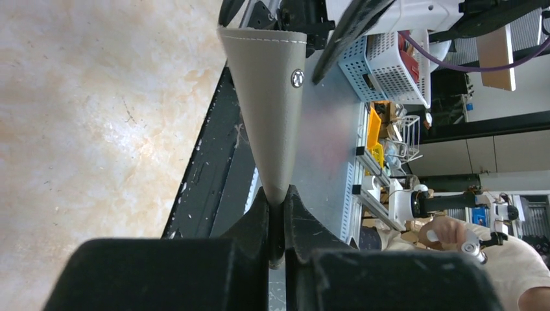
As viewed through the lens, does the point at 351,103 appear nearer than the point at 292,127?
No

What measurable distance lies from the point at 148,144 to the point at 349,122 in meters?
0.620

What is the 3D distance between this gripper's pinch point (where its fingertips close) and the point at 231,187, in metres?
0.293

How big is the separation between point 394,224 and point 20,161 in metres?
0.988

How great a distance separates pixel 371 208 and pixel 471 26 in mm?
599

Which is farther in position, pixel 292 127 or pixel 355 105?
pixel 355 105

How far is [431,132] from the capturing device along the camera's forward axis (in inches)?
169.80

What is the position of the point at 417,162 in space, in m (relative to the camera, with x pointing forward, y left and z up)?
(4.450, -2.196, -0.107)

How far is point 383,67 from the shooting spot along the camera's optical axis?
2.467 feet

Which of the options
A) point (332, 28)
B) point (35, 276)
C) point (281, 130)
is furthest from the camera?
point (332, 28)

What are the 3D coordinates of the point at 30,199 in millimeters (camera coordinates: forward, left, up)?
(244, 220, -39)

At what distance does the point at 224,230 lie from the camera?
16.04 inches

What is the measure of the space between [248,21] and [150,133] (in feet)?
0.951

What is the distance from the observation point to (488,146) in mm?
3732

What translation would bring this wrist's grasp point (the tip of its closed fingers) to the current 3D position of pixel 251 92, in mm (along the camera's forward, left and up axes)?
(-47, 10, 42)

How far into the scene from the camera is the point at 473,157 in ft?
12.895

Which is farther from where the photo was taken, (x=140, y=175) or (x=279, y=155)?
(x=140, y=175)

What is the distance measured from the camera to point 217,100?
43.1cm

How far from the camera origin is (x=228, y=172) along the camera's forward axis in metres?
0.430

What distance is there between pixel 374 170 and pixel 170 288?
3.042 feet

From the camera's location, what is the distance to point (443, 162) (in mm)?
4237

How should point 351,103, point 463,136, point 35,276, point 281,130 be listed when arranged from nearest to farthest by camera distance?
point 281,130 → point 35,276 → point 351,103 → point 463,136

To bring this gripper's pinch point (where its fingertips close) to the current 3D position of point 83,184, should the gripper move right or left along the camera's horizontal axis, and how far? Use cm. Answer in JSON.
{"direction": "left", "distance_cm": 19.6}

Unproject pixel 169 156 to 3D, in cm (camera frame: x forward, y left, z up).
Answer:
(35.8, 14.1, -0.1)

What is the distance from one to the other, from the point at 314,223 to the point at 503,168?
4781 mm

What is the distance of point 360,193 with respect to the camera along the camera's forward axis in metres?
0.787

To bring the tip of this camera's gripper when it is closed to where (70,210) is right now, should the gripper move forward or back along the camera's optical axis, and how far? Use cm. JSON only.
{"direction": "forward", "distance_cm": 11.8}
